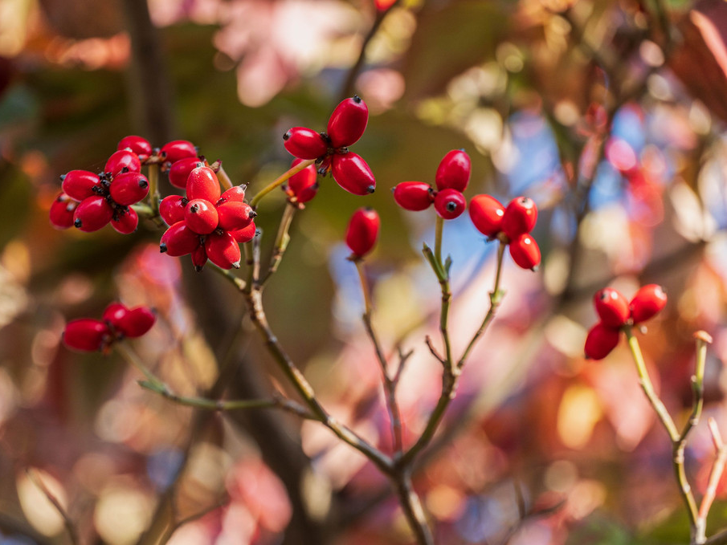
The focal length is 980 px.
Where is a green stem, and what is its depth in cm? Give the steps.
Position in the image: (279, 181)
Edges: (249, 204), (312, 159)
Apparent size = √((312 - 249)² + (204 - 159)²) = 77 px
Real size ≈ 1.7 cm
Depth = focal length × real size / apparent size = 980 × 1.7 / 77 = 21.6 cm
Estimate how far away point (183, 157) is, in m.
0.23
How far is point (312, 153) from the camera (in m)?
0.22
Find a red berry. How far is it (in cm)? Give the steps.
Position in the image: (348, 122)
Edges: (334, 147), (360, 98)
Apparent size = √((360 - 334)² + (147 - 98)²) = 55 px
Real size ≈ 1.2 cm
Depth = focal length × real size / apparent size = 980 × 1.2 / 55 = 21.4 cm
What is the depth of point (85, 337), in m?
0.26
